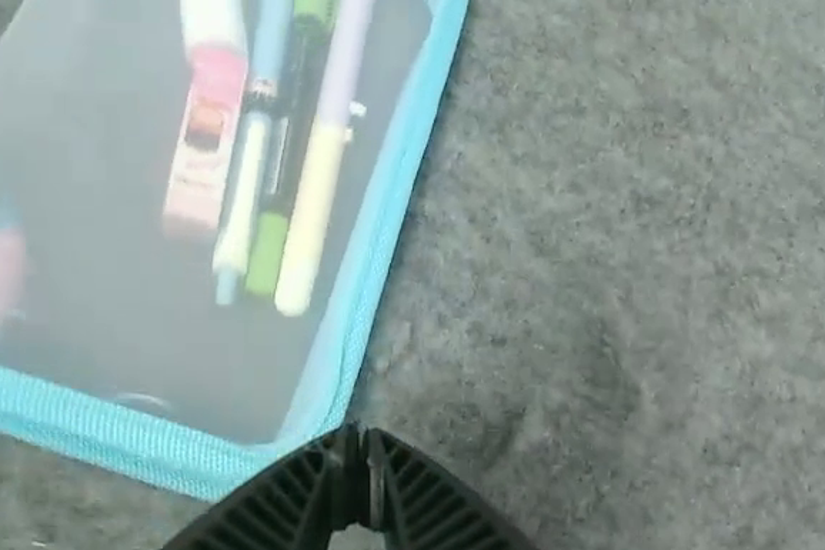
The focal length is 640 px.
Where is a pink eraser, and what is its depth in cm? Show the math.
Location: (196, 193)
Edges: (179, 137), (232, 147)
Size in the image = sqrt((232 - 179)^2 + (147 - 137)^2) = 54 px
Actual size ≈ 1.7 cm
Depth = focal length * actual size / size in the image = 640 * 1.7 / 54 = 20.1 cm
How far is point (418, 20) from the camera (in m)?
0.25
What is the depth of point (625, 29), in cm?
27.5
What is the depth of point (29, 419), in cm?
18.3
